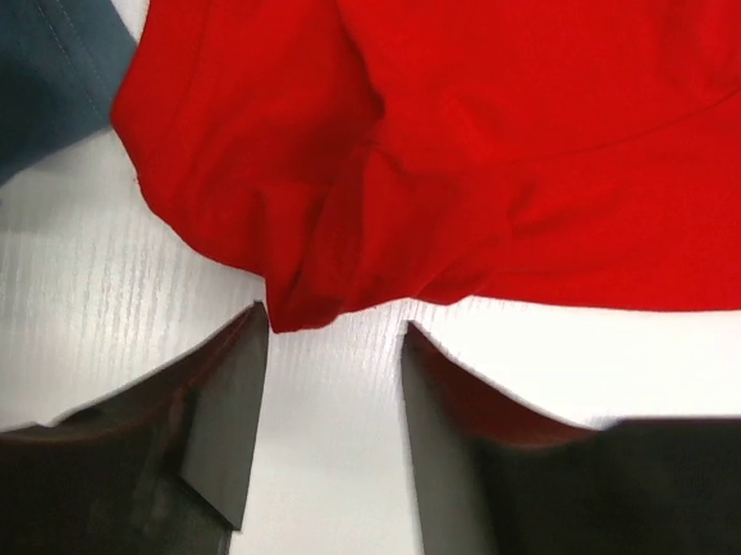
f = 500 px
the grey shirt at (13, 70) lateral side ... left
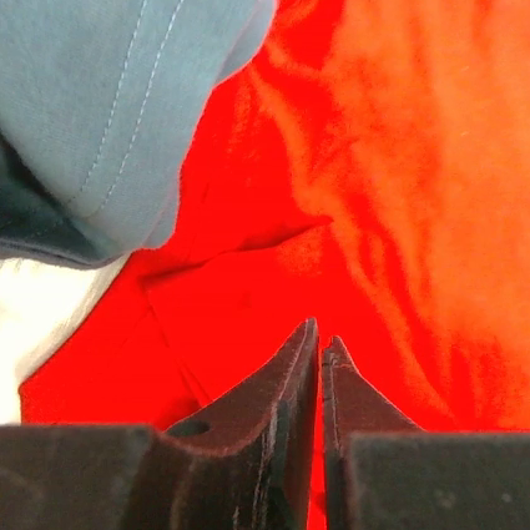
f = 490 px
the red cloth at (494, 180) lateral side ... right
